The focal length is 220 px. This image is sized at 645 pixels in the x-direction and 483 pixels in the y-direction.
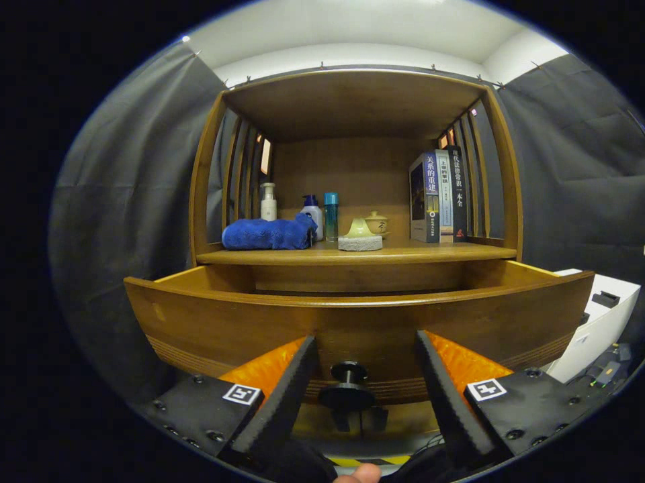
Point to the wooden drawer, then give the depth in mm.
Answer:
[232, 323], 162 mm

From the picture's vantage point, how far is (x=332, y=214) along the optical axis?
0.608m

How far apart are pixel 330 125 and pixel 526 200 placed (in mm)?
1221

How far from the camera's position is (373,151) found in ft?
2.078

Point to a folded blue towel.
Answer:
[268,234]

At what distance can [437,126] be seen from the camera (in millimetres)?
473

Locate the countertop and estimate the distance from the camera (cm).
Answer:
[400,254], 29.7 cm

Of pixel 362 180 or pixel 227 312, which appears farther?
pixel 362 180

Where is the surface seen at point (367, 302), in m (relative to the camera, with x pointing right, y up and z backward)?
(0.030, -0.049, -0.141)

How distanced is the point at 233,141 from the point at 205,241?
11.07 inches

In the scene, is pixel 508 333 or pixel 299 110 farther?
pixel 299 110

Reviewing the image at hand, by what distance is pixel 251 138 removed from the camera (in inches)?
20.43

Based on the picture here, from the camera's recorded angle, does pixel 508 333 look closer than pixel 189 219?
Yes

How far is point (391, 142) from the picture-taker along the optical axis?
619mm

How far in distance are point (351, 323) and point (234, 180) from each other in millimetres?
471

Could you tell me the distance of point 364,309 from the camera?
140mm

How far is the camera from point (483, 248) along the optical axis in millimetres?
300

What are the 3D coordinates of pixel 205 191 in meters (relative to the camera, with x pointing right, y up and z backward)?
(-0.226, 0.106, -0.356)

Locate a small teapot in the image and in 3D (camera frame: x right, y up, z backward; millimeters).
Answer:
[375,222], at (142, 60, -567)

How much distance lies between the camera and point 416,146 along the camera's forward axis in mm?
604

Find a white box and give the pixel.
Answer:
[602, 319]

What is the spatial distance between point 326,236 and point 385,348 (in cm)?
49.1
